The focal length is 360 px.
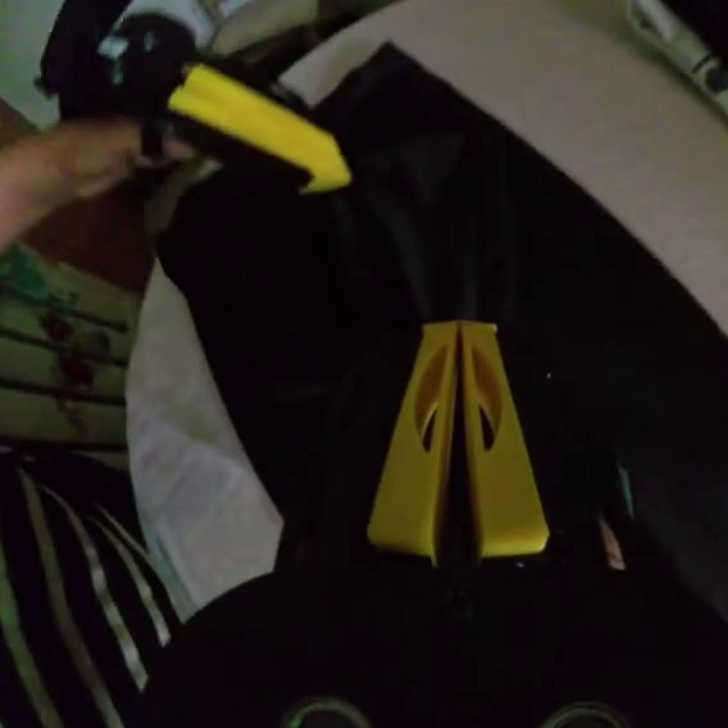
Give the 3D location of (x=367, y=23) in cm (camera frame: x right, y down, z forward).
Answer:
(-3.0, -49.3, 38.6)

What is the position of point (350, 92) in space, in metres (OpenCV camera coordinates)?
(-0.032, -0.300, 0.337)

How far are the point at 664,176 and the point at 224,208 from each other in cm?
45.0

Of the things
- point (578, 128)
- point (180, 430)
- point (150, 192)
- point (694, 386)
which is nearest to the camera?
point (694, 386)

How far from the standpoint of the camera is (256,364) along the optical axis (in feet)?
1.045

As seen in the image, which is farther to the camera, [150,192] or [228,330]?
[150,192]

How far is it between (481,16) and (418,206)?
33.9 centimetres

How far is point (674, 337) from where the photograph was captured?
0.646ft

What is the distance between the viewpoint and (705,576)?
0.162m

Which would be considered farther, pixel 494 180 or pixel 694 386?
pixel 494 180

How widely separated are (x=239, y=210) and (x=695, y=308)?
44.2 centimetres

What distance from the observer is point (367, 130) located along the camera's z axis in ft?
1.050

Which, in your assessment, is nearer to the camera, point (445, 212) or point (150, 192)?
point (445, 212)

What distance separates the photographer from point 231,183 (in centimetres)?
37.6

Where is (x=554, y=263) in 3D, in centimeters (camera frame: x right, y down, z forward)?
(14.3, -7.7, 23.8)

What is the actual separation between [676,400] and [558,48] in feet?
1.338

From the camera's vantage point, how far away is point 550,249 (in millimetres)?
241

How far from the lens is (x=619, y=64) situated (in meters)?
0.237

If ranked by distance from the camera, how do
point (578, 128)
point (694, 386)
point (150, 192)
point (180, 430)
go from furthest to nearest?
point (150, 192), point (180, 430), point (578, 128), point (694, 386)

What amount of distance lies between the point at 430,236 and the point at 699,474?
0.938ft

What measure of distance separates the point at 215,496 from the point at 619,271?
1.331ft

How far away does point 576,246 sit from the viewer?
23.3cm

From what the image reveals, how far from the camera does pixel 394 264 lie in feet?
0.929
